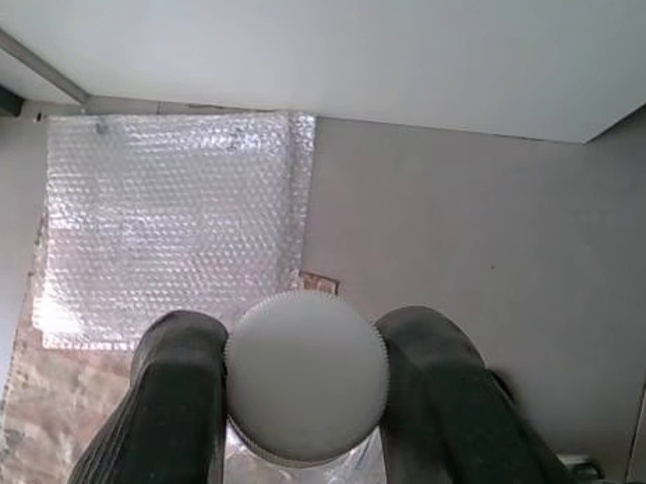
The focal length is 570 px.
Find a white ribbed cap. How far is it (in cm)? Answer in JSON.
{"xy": [304, 359], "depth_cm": 8.6}
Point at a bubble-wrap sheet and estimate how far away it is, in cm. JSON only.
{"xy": [177, 212], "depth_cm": 67.3}
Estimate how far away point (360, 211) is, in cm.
64.6
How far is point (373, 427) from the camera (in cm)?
8.6
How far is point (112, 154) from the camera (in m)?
0.684
